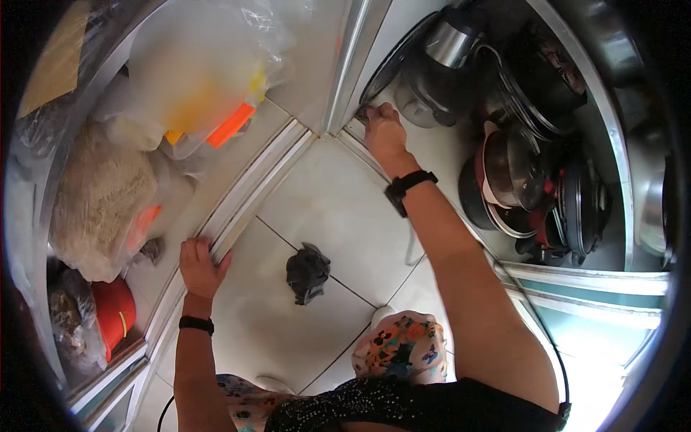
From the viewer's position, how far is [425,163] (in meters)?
0.476

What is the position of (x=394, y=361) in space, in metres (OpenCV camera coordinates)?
(0.066, 0.199, 0.231)

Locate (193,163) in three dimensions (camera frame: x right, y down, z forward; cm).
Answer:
(-31.3, -9.1, 37.9)

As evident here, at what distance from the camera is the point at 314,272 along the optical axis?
1.742 ft

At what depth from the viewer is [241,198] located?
0.396 meters

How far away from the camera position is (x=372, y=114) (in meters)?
0.410

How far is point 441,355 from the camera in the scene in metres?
0.238

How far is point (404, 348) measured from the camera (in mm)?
235

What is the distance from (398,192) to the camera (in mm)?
364

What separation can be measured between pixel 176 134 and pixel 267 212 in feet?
1.406

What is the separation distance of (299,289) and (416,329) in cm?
35.2

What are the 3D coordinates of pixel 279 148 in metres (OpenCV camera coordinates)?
(-0.127, -0.116, 0.417)

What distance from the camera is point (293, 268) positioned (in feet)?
1.744

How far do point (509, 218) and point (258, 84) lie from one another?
0.539 meters

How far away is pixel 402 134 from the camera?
1.291ft
